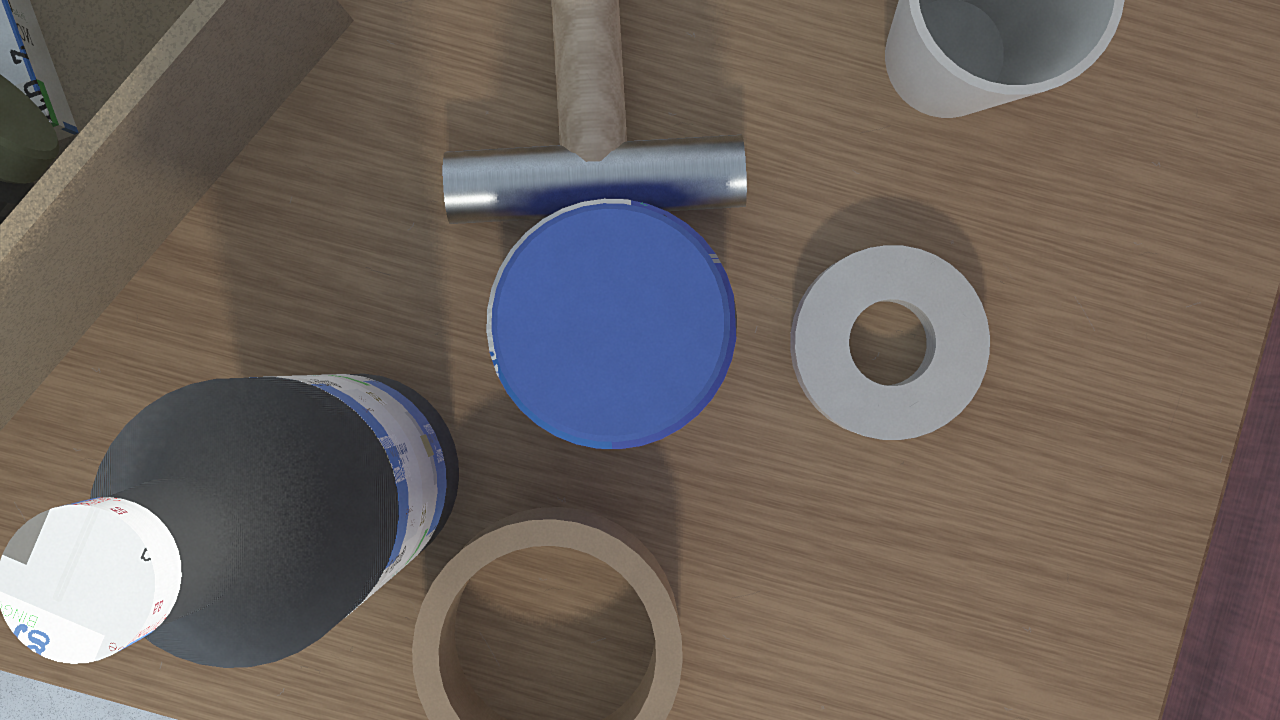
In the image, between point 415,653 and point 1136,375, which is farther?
point 1136,375

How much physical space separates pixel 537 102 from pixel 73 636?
0.343m

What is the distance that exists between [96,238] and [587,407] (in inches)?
7.09

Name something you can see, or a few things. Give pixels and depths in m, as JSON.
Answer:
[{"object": "jar", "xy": [611, 323], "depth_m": 0.500}]

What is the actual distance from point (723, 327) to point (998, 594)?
0.178 metres

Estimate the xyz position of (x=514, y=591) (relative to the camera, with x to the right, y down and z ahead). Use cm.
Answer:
(-4.8, 8.8, 60.0)

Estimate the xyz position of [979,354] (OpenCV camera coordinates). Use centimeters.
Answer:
(12.5, -0.2, 58.1)

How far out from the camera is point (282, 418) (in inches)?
15.76

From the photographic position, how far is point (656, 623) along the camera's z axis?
55.2 cm

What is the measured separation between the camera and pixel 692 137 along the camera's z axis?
23.07 inches

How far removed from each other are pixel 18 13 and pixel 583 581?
0.967 feet

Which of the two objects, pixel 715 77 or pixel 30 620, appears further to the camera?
pixel 715 77

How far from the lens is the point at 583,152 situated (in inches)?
22.63

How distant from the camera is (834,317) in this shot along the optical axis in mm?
581

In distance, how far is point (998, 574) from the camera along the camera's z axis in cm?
60.0

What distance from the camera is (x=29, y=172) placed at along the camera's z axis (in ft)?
1.745

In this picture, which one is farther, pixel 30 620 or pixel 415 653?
pixel 415 653

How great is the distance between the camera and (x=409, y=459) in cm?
48.4
